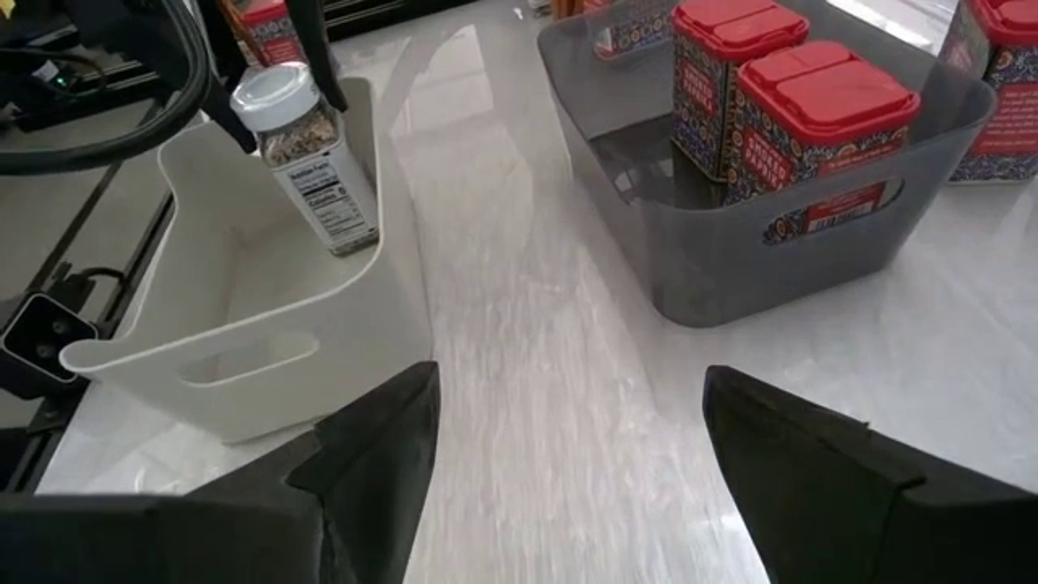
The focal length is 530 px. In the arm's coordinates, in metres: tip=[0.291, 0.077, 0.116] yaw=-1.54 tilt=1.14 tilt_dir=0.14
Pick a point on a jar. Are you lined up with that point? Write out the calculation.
Jar: at (312, 159)
Going straight down, the gripper lands at: (630, 570)
Error right in the picture ≈ -0.138 m
Error up in the picture ≈ 0.190 m
Picture right, in the arm's axes = (cos(yaw), sin(yaw)) = (cos(-1.54), sin(-1.54)) = (0.031, -1.000)
Picture up, in the arm's axes = (-sin(yaw), cos(yaw)) = (1.000, 0.031)
Move = error right × picture right + error up × picture up = -0.138 × (0.031, -1.000) + 0.190 × (1.000, 0.031) = (0.186, 0.144) m
New position = tip + move = (0.291, 0.077) + (0.186, 0.144) = (0.477, 0.221) m
Distance to move = √(0.186² + 0.144²) = 0.235 m
Lined up (within 0.02 m)? 0.235 ≥ 0.02, so no
